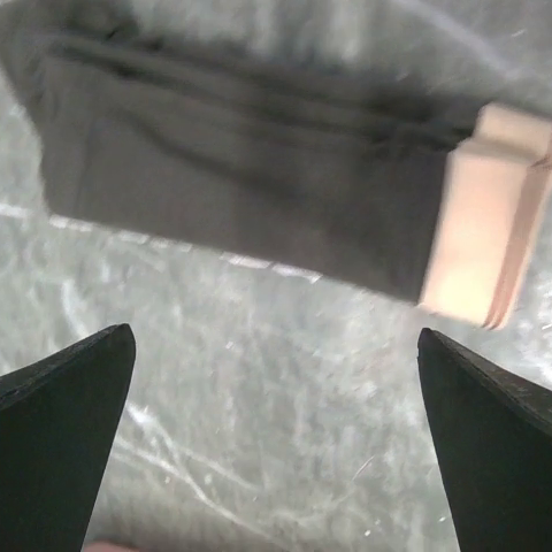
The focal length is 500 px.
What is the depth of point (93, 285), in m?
0.274
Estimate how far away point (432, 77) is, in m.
0.196
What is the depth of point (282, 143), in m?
0.208
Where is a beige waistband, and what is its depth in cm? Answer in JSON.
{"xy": [507, 163], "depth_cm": 17.6}
